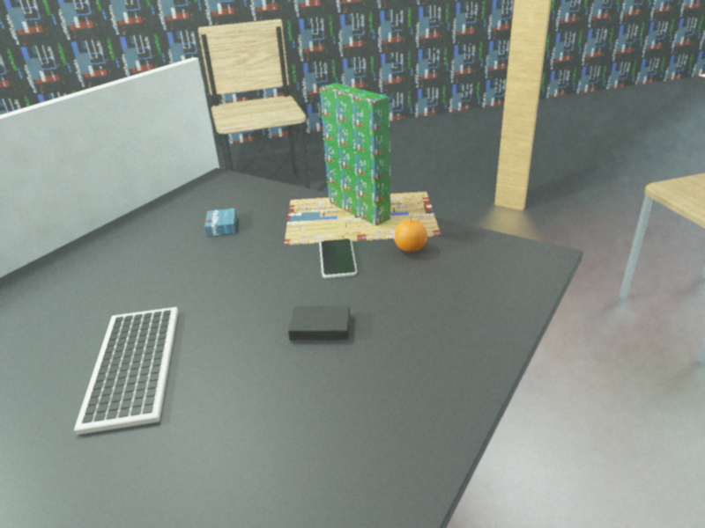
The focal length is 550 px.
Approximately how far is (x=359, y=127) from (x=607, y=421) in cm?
111.8

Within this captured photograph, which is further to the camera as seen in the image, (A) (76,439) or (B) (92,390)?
(B) (92,390)

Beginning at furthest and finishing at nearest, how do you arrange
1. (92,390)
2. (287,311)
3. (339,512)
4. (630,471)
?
(630,471) > (287,311) > (92,390) > (339,512)

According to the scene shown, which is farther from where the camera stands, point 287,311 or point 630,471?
point 630,471

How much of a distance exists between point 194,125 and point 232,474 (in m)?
1.189

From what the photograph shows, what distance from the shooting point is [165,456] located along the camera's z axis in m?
0.843

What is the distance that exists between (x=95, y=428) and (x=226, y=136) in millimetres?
1999

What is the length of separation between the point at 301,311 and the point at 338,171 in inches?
19.67

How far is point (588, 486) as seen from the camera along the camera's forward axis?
144.6 cm

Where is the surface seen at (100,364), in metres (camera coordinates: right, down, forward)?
(-0.456, 0.183, 1.002)

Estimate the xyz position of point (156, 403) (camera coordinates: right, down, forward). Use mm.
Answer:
(-326, 232, 918)

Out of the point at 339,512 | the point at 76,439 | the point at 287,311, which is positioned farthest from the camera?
the point at 287,311

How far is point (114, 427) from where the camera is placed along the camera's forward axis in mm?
890

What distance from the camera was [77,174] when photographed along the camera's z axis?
1408 mm

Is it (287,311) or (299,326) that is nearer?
(299,326)

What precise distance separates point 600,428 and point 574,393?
140 millimetres

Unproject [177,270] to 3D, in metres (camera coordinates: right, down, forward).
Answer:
(-0.409, 0.015, 1.291)

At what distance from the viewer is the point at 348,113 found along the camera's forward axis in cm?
133.0

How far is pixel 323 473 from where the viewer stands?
803 millimetres

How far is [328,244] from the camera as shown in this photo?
1.341 meters

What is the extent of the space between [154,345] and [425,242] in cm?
62.9

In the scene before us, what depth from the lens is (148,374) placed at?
0.977 meters

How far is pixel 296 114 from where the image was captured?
2.753 metres
